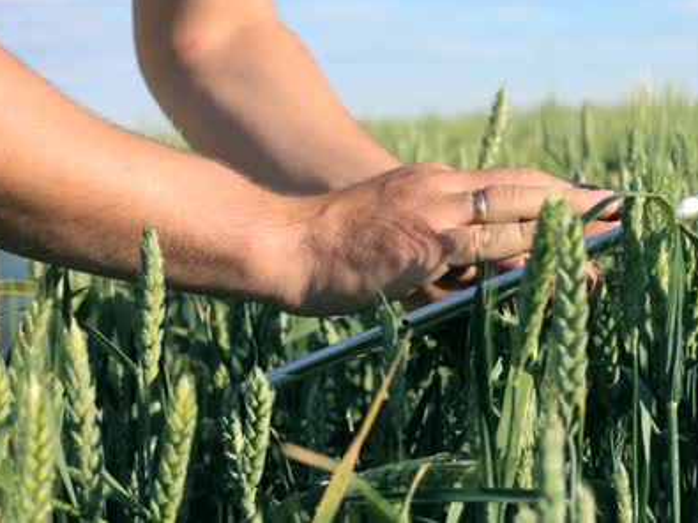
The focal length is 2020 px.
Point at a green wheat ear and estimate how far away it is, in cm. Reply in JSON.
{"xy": [569, 324], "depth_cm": 86.2}
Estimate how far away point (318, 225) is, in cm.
118.1
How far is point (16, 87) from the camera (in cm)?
111.5
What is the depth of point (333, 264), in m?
1.17
